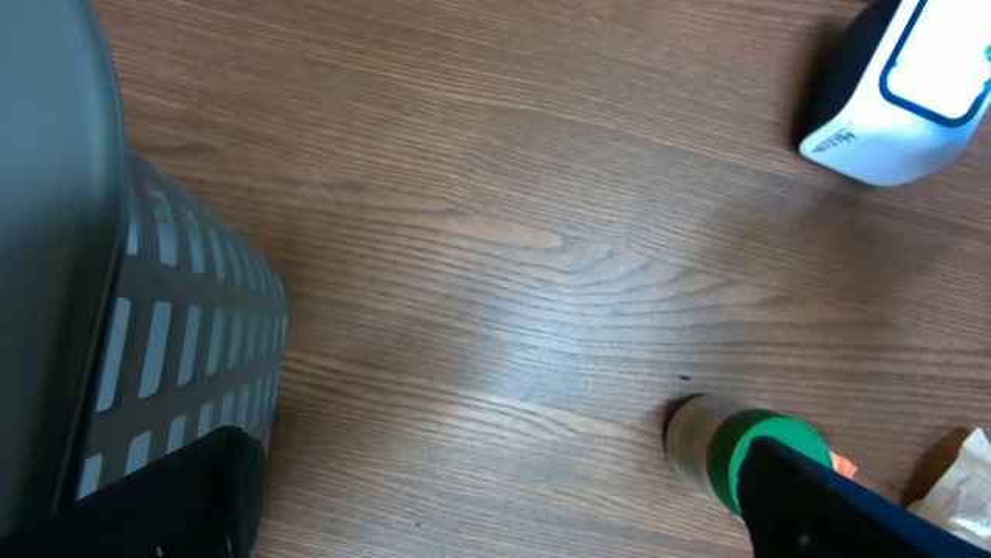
With the gripper as reference, the grey slotted basket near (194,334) sits to the left.
